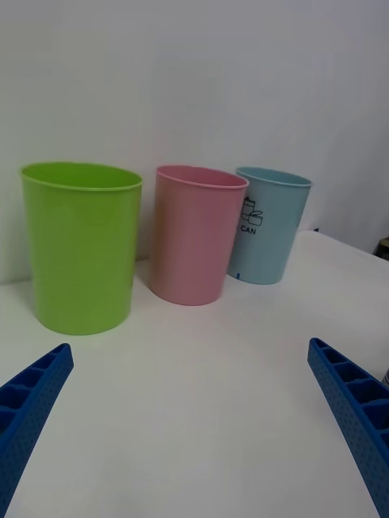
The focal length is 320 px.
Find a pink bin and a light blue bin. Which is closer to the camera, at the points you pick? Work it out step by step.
Pink bin: pixel (197, 234), depth ≈ 49.2 cm
Light blue bin: pixel (267, 227), depth ≈ 60.2 cm
Comparison: 49.2 < 60.2
Closer: pink bin
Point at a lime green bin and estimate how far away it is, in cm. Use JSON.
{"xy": [80, 247], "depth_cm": 39.5}
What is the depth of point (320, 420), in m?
0.372
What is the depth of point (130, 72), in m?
0.505
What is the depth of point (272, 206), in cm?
58.6
